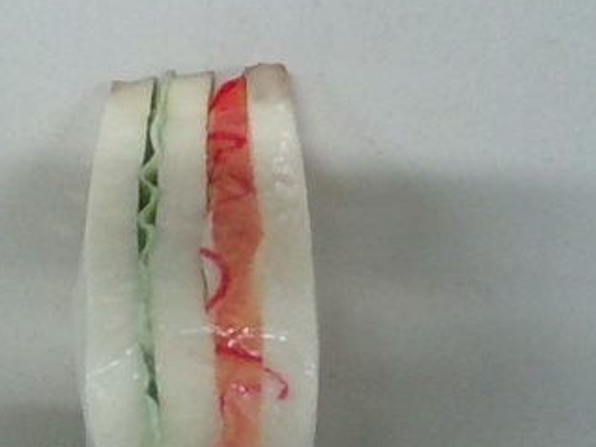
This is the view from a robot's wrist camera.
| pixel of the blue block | No blue block in view |
| nearer to lens (pixel column 221, row 244 / pixel column 36, row 345) | Pixel column 221, row 244 |
| pixel column 428, row 193 z-depth | 8.2 inches |
